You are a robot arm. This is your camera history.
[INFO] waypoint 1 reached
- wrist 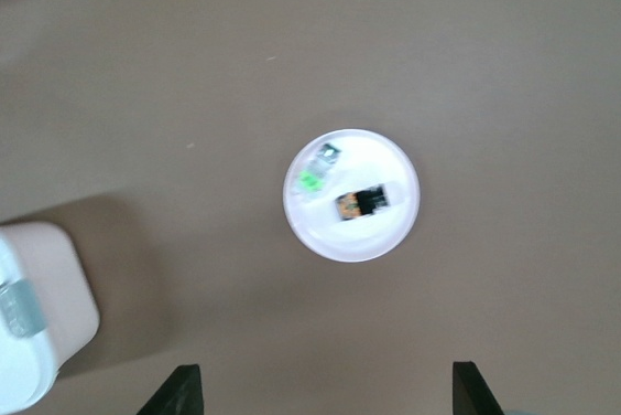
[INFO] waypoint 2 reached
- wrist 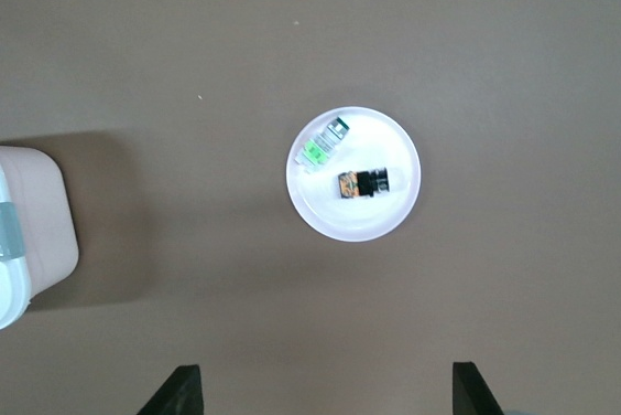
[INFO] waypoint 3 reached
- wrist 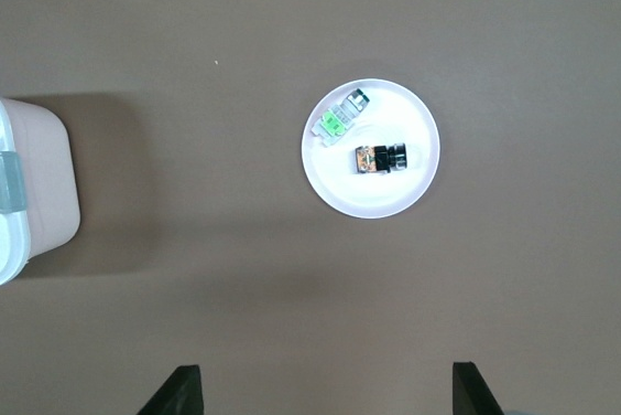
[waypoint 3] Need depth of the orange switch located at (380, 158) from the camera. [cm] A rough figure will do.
About 57 cm from the camera.
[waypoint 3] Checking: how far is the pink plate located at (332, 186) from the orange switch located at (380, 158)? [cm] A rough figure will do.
I'd say 8 cm.
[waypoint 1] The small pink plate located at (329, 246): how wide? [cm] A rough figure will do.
My estimate is 19 cm.
